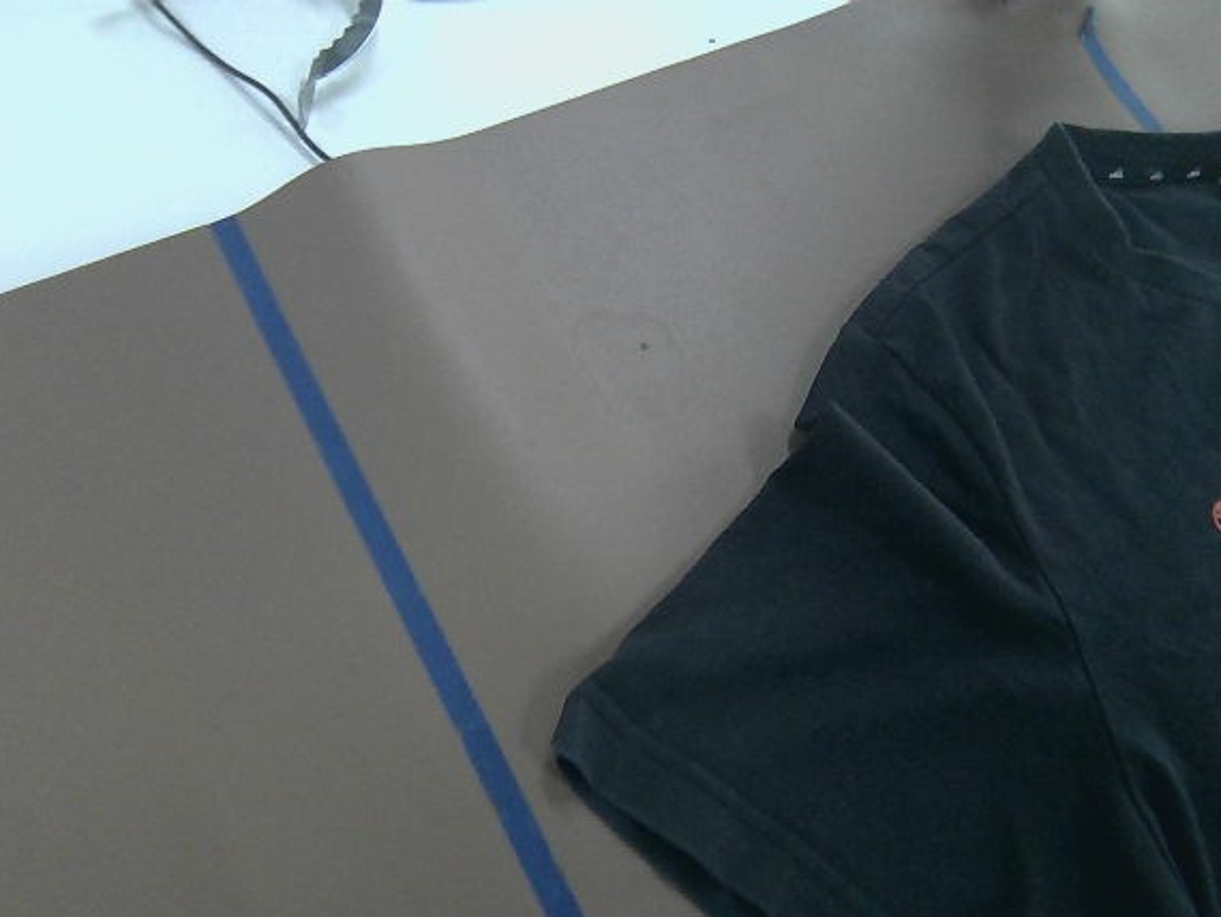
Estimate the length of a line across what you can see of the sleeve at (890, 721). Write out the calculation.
Real size ≈ 16.2 cm
Edges: (751, 907), (1025, 542)
Apparent size = √((1025 − 751)² + (907 − 542)²) = 456 px
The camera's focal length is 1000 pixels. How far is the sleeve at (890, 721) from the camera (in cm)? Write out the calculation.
Distance = focal length × real size / apparent size = 1000 × 16.2 / 456 = 35.5 cm
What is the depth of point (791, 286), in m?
0.40
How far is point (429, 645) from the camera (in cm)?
32.6
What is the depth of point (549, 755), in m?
0.32
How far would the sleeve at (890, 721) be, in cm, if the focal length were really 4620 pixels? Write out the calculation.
Distance = focal length × real size / apparent size = 4620 × 16.2 / 456 = 164.1 cm
